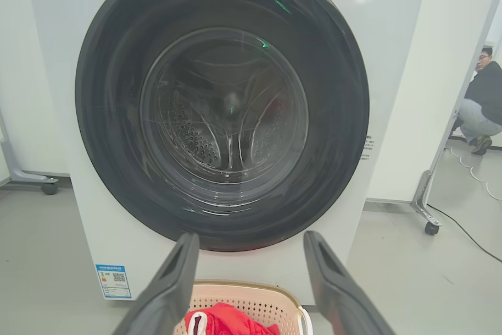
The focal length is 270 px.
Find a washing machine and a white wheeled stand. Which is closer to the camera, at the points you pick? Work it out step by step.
Washing machine: pixel (198, 98), depth ~ 48.2 cm
White wheeled stand: pixel (20, 176), depth ~ 102.3 cm
Depths: 48.2 < 102.3
Answer: washing machine
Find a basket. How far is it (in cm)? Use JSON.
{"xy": [266, 303], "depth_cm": 55.9}
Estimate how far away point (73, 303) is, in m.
0.62
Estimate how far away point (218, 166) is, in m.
0.54
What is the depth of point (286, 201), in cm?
49.6
